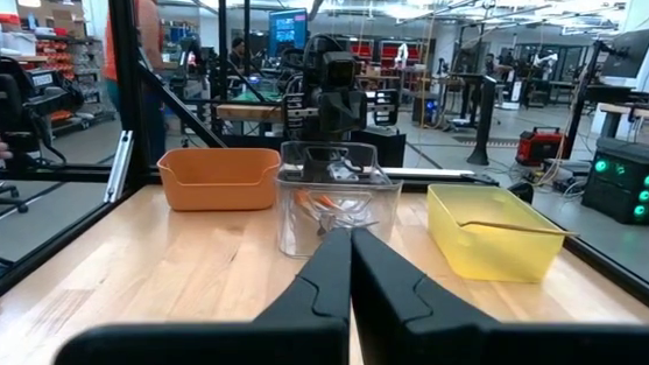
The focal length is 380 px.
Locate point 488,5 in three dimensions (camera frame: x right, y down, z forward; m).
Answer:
(1.976, -2.133, 4.630)

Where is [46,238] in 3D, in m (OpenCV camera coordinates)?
(-0.385, 0.077, 0.502)

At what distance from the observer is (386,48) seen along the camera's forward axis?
15.906 feet

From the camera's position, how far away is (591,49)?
3.58 metres

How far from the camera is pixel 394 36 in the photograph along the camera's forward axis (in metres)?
4.86

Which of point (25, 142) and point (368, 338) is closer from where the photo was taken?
point (368, 338)

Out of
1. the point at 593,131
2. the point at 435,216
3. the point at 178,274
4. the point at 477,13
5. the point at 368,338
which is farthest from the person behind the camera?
the point at 477,13

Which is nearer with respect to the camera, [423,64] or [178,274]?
[178,274]

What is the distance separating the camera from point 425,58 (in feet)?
15.89

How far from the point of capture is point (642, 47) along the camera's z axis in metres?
3.40

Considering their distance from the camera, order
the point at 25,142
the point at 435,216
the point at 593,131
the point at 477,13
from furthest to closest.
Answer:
the point at 477,13 → the point at 593,131 → the point at 25,142 → the point at 435,216

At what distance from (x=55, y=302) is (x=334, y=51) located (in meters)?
0.50

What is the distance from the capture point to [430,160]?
4177mm

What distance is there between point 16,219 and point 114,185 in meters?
2.06

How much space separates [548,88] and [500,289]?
210.81 inches

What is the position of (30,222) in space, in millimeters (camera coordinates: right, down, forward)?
(-1689, 228, 2087)

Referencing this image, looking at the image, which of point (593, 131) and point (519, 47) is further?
point (519, 47)

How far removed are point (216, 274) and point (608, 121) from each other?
411.2 centimetres

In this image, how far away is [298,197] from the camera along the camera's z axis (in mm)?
482

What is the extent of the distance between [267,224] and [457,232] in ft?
0.92

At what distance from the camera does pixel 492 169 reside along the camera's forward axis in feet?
13.32

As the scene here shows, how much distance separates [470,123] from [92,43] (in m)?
4.96

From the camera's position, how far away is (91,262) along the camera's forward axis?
1.477 feet
